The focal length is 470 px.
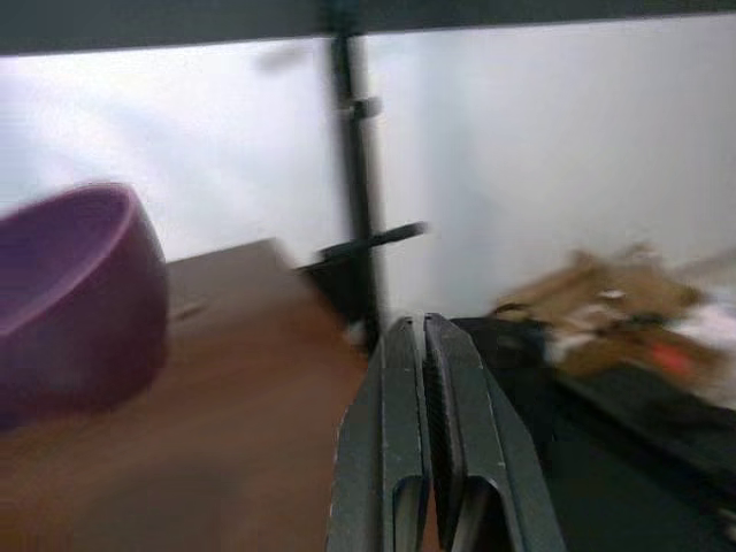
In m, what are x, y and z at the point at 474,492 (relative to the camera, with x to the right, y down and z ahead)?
(0.015, 0.032, 0.067)

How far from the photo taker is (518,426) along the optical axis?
7.7cm

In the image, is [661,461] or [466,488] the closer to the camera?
[466,488]

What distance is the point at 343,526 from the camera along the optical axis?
0.063 meters

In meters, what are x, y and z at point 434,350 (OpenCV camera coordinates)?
(0.013, 0.016, 0.090)

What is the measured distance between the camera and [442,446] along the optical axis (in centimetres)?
7.4

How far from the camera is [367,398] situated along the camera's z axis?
0.081 meters

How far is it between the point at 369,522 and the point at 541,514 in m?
0.024

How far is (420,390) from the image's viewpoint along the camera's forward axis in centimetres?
8.2

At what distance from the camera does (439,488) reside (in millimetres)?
72

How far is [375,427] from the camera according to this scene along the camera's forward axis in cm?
7.4

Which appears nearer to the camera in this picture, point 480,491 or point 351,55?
point 480,491

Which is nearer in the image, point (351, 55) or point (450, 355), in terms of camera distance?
point (450, 355)

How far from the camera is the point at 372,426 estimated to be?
75mm

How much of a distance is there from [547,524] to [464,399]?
21 mm

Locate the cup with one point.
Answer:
(69, 299)

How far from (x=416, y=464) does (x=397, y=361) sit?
0.023 meters
